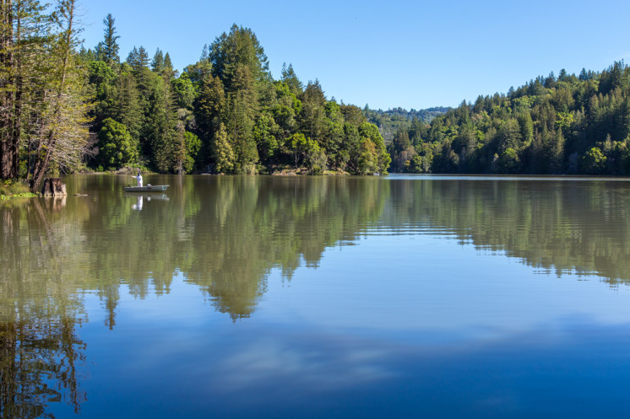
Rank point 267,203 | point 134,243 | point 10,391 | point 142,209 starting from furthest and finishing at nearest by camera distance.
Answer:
point 267,203, point 142,209, point 134,243, point 10,391

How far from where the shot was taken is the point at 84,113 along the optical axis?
3951cm

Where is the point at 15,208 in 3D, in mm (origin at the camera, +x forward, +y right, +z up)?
(26090, -12897, 37)

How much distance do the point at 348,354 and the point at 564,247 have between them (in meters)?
10.7

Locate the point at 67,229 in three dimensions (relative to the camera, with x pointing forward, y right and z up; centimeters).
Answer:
(1827, -747, -61)

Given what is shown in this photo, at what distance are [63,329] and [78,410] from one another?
2.51 meters

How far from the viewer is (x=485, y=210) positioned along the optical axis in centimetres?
2799

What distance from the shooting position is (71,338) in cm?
713

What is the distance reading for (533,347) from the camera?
6917mm

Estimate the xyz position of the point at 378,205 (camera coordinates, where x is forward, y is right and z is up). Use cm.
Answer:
(3213, 338, 23)

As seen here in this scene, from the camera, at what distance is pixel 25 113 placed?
35949 mm

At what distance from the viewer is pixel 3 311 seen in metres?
8.27

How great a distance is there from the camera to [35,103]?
36659 mm

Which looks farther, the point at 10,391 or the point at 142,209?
the point at 142,209

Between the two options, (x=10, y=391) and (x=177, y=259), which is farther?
(x=177, y=259)

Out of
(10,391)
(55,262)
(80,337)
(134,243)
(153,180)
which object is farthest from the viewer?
(153,180)

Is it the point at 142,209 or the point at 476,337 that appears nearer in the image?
the point at 476,337

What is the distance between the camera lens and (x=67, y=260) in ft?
41.5

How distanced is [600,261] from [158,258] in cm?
957

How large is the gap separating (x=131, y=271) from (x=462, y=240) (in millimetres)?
9186

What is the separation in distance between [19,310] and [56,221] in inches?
531

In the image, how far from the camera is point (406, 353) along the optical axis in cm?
664

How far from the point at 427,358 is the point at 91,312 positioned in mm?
4647
